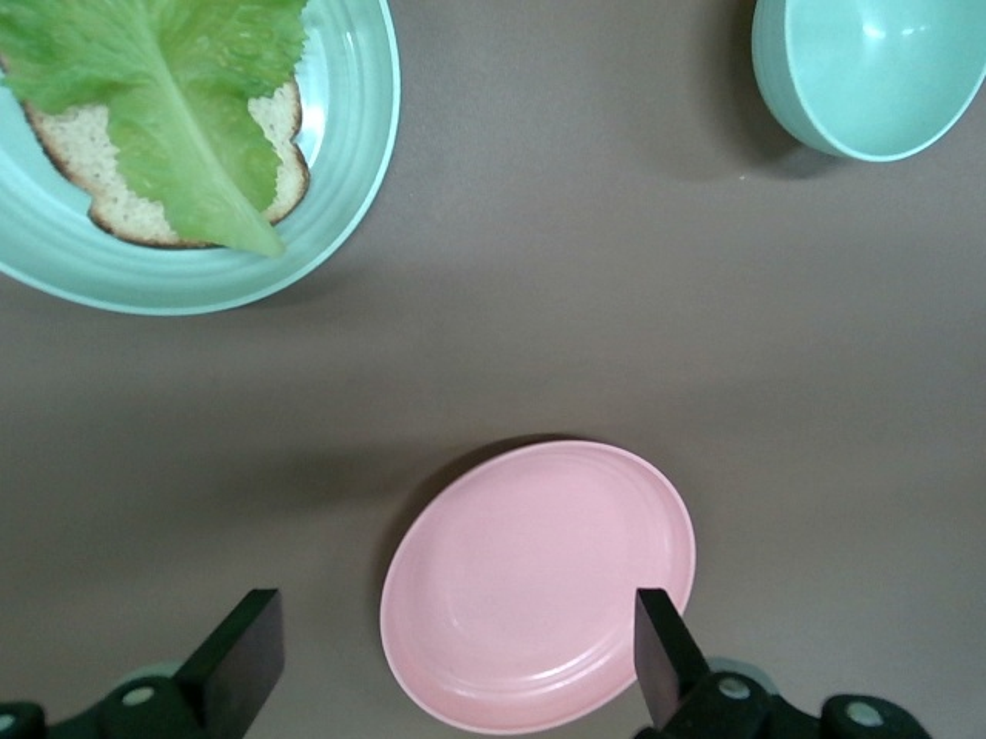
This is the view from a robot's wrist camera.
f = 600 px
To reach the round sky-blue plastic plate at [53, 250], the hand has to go left.
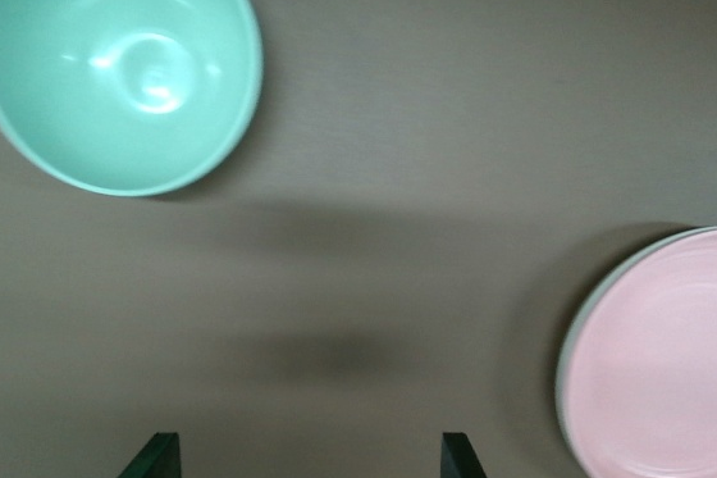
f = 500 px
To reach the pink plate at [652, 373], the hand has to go right.
